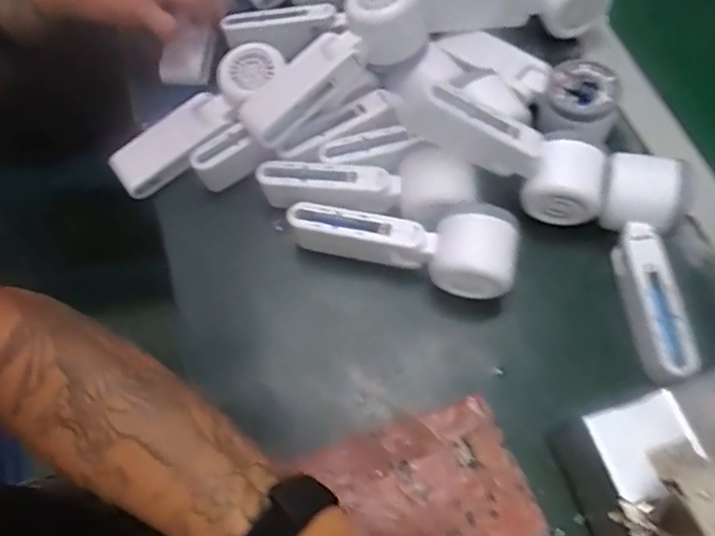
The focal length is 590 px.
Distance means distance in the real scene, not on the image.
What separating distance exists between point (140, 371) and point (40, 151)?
58.8 cm

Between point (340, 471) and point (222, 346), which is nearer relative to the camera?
point (340, 471)

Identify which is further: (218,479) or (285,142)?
(285,142)

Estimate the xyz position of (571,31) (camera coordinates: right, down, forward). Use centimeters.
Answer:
(18.8, -20.9, 52.1)

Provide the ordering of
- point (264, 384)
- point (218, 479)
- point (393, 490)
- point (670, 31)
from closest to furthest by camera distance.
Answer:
point (218, 479)
point (393, 490)
point (264, 384)
point (670, 31)

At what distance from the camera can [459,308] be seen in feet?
1.482

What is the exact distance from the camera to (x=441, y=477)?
0.363 m

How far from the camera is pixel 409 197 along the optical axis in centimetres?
45.0

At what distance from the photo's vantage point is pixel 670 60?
95.6 centimetres

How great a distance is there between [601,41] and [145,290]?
2.829 feet

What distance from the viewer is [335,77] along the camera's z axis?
0.440 m

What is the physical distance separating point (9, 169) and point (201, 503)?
27.71 inches

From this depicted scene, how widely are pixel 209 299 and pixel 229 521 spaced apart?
19.9 cm

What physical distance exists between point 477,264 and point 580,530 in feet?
0.599

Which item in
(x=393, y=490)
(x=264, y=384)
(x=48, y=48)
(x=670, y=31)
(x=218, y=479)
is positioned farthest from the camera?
(x=670, y=31)

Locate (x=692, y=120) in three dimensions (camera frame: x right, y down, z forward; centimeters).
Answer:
(57.4, -25.3, 101.9)

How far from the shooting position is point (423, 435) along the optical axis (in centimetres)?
37.2

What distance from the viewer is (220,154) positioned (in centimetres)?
46.2

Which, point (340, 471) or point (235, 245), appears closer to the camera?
point (340, 471)

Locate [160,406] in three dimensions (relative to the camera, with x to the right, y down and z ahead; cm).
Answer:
(-10.5, 7.3, 31.2)

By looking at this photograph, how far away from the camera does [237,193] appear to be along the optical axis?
0.481 m

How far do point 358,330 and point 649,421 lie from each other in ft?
0.666

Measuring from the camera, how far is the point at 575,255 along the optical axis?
17.71 inches
